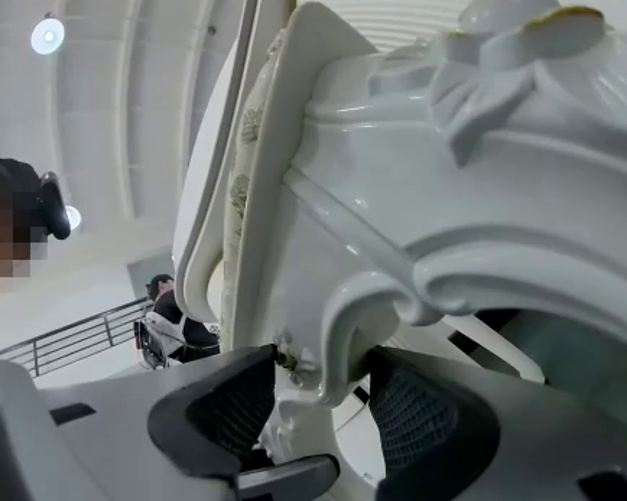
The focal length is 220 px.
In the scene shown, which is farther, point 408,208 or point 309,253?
point 309,253

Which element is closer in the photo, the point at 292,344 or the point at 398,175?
the point at 398,175

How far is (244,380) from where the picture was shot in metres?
0.073

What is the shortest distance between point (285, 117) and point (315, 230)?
0.044 metres

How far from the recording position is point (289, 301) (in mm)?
89

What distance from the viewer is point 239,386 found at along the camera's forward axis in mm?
70

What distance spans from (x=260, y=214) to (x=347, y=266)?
4.1 cm

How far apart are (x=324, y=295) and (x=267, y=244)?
3.3 cm

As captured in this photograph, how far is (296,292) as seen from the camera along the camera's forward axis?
8.6cm

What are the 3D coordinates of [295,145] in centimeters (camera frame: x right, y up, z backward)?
(-0.7, 4.0, -7.8)

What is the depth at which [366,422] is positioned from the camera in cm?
36.4

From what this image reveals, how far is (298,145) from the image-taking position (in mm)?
78

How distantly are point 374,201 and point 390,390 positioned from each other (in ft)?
0.239

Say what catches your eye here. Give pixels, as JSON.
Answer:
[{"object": "carved apron", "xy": [483, 211]}]

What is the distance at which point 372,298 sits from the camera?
0.065 metres

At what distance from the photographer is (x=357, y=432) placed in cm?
37.7

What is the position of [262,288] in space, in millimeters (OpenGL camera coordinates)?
(-23, -17, -98)
